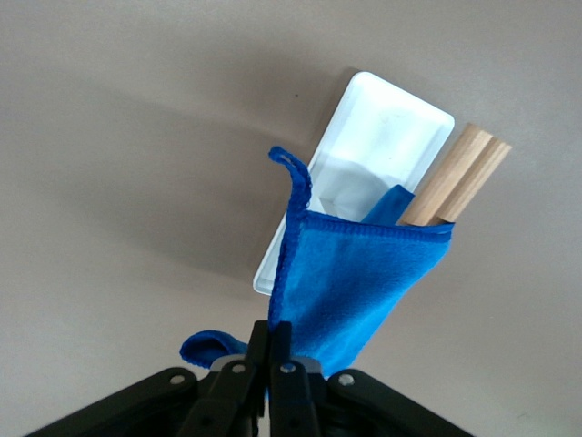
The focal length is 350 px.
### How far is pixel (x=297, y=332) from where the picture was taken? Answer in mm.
178

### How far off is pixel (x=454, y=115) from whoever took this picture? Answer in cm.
32.5

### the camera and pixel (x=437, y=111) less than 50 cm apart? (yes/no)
yes

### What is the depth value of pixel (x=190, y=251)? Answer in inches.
14.0

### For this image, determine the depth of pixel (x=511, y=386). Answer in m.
0.558

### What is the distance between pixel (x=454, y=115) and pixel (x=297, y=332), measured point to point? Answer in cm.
25.9

